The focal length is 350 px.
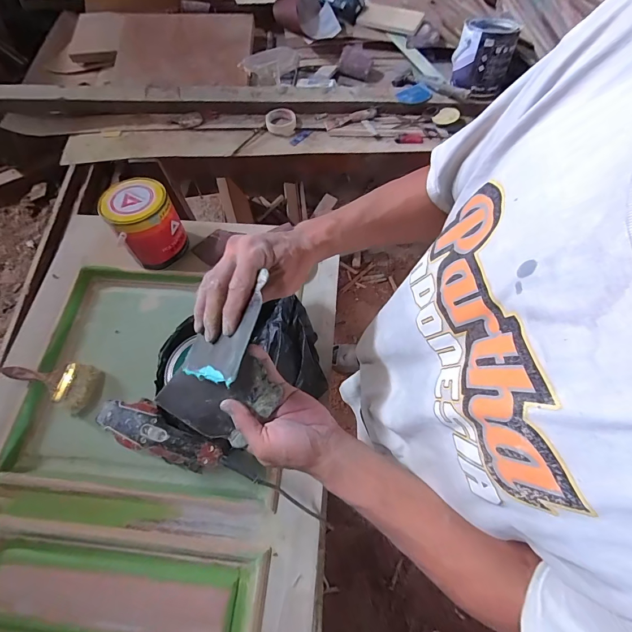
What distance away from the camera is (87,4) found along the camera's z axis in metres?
1.34

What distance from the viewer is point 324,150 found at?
103.8 cm

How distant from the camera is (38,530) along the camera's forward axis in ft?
2.24

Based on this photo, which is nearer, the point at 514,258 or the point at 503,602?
the point at 514,258

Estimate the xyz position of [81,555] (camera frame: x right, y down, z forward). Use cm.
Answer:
(-44.7, 45.6, 67.0)

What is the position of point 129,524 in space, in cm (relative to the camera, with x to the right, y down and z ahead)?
(-35.6, 40.0, 67.3)

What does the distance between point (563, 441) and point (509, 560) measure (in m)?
0.23

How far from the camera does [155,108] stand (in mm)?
1093

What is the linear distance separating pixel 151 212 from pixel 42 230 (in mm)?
1584

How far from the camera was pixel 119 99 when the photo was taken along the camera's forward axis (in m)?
1.08

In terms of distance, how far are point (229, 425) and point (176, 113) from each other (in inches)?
42.23

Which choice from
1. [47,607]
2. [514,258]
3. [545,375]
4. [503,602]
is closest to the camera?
[545,375]

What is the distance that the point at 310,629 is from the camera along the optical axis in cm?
60.0

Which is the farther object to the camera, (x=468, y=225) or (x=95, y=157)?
(x=95, y=157)

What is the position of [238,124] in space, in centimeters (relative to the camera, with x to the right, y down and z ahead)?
(-24.1, -59.2, 109.0)

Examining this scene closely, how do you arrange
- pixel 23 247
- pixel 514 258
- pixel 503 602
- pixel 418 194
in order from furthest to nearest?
pixel 23 247 > pixel 418 194 > pixel 503 602 > pixel 514 258

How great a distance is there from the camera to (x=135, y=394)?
85.3 centimetres

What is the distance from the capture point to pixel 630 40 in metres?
0.21

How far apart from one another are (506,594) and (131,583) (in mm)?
650

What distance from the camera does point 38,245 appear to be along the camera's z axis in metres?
1.80

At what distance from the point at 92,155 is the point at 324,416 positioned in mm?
1112

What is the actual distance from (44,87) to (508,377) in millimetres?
1491

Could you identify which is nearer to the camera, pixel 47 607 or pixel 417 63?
pixel 47 607
